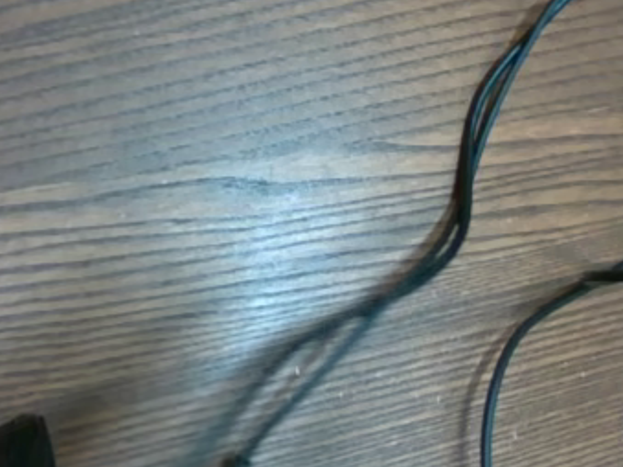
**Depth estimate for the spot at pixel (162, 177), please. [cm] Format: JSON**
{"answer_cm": 22.9}

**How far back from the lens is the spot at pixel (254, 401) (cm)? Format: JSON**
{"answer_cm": 22.5}

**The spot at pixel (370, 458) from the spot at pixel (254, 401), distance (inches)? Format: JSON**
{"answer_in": 2.0}

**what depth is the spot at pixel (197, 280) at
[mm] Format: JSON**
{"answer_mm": 227}

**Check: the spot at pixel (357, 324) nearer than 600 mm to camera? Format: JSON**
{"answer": true}

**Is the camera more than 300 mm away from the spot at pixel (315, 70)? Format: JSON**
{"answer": false}

